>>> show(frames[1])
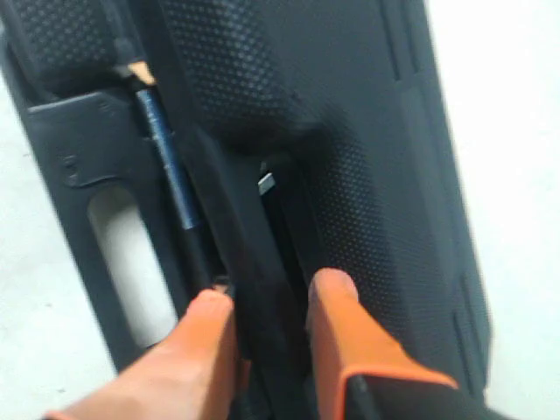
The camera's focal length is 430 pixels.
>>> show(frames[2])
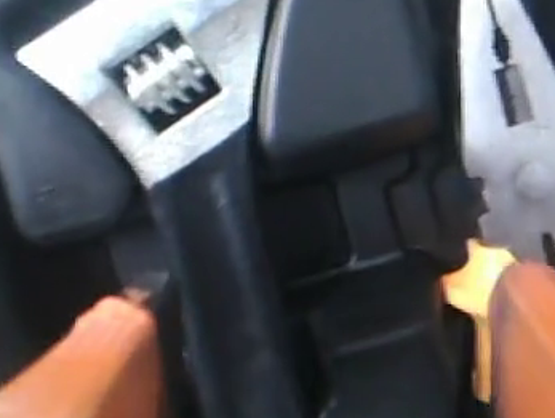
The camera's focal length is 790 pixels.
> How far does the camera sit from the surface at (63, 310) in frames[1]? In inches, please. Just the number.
9.5
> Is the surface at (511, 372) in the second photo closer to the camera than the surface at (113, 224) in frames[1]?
yep
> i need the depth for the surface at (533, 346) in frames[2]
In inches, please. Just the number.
3.9
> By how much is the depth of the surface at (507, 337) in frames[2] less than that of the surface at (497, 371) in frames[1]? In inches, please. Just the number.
10.5
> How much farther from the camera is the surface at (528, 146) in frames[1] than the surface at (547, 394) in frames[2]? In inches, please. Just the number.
10.8
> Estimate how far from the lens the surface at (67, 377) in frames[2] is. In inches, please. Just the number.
3.5
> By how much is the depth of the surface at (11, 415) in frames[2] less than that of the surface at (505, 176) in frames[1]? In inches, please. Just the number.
11.0
